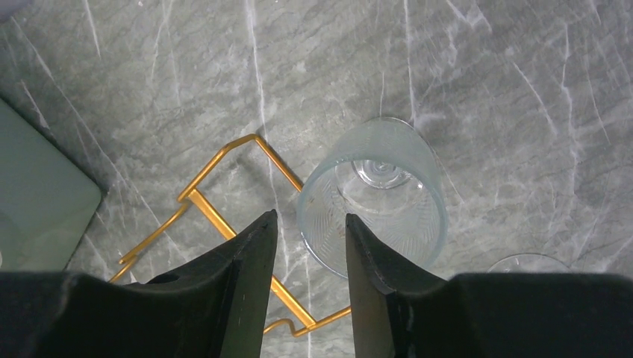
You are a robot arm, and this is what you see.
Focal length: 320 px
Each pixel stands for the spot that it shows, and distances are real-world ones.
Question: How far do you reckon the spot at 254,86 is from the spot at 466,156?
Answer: Somewhere around 17.0 cm.

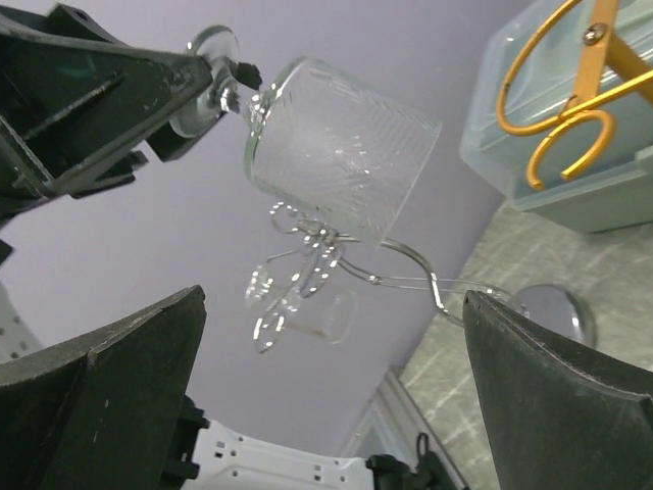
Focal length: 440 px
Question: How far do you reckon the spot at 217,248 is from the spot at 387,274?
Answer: Somewhere around 28.2 cm.

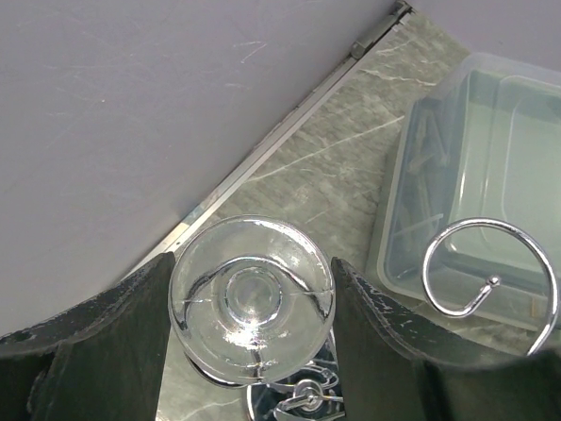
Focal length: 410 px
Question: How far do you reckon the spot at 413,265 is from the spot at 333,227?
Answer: Somewhere around 15.9 cm.

